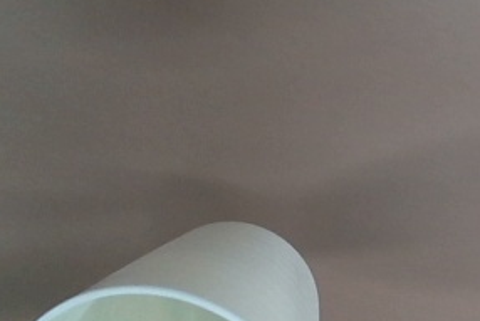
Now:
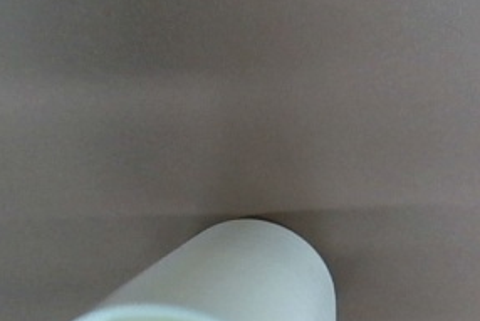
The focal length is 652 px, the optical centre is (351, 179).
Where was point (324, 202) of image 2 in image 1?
[367, 199]
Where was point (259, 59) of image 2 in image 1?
[314, 92]
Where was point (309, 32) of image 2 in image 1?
[353, 71]
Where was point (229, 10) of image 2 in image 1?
[290, 57]
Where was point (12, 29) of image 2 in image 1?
[124, 78]
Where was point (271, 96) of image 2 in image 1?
[324, 120]
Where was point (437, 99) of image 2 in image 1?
[452, 117]
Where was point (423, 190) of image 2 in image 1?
[443, 186]
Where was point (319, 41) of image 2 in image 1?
[361, 77]
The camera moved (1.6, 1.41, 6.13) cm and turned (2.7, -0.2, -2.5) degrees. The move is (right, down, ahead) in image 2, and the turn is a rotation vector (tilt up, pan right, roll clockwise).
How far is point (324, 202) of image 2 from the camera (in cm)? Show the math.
Same point in image 1: (367, 199)
Lens distortion: small
Corrected for the turn = (367, 199) rotated by (-2.7, 0.2, 2.5) degrees = (368, 231)
Disparity in x = 368 - 324 = 44 px
Pixels from centre = 368 - 351 = 17 px
Depth = (focal length × move right - pixels from centre × move ahead) / disparity = (652 × 1.6 - 17 × 6.13) / 44 = (1043.2 - 104.21) / 44 = 938.99 / 44 = 21.3 cm
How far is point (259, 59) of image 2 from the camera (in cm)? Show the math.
Same point in image 1: (314, 92)
Lens distortion: small
Corrected for the turn = (314, 92) rotated by (-2.7, 0.2, 2.5) degrees = (320, 122)
Disparity in y = 122 - 59 = 63 px
Pixels from centre = 122 - 179 = -57 px
Depth = (focal length × move down - pixels from centre × move ahead) / disparity = (652 × 1.41 - (-57) × 6.13) / 63 = (919.32 - (-349.41)) / 63 = 1268.73 / 63 = 20.1 cm
